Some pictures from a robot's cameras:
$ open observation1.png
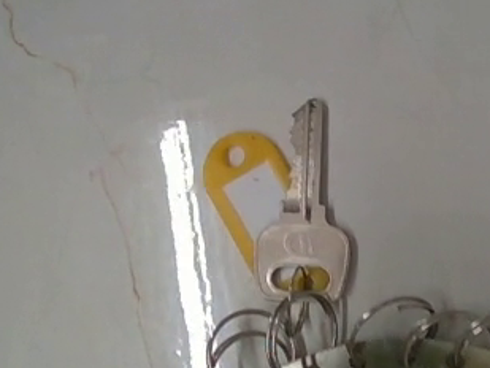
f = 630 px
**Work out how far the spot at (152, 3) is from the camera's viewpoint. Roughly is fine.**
0.18m.

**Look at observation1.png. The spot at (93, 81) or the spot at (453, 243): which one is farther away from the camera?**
The spot at (93, 81).

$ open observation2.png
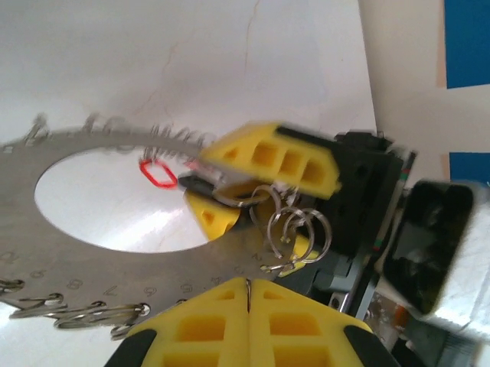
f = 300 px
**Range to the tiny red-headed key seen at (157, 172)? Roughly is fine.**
0.32m.

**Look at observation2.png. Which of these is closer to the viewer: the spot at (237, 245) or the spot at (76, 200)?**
The spot at (237, 245).

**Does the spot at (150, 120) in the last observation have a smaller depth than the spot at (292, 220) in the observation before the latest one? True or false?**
False.

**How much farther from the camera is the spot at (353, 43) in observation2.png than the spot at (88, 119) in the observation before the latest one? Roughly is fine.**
0.36m.

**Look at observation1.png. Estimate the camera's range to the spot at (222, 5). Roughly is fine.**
0.18m.

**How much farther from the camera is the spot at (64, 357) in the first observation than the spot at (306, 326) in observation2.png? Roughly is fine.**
0.11m.

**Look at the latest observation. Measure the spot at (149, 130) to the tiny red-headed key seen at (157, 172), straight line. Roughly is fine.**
0.04m.

